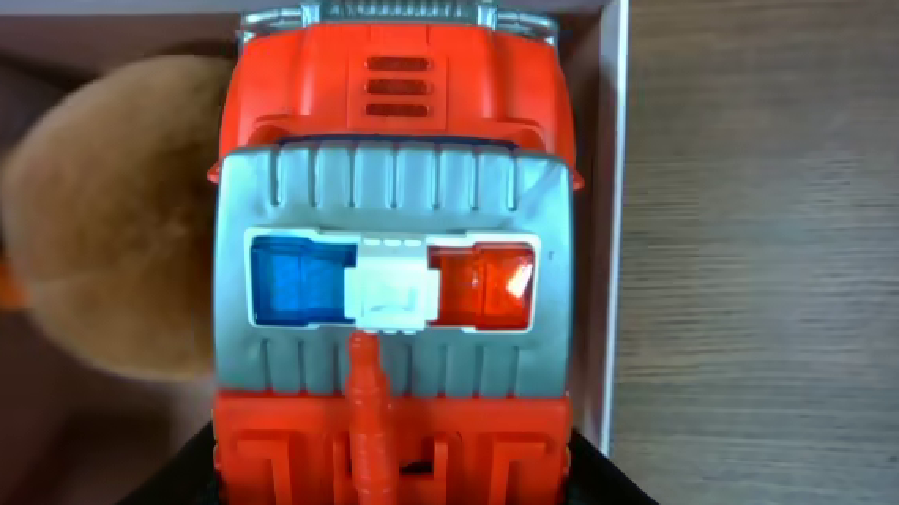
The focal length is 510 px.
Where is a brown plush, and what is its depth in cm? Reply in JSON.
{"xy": [106, 193], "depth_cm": 11.9}
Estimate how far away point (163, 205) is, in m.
0.12
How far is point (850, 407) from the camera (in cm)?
18.5
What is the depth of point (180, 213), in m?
0.12
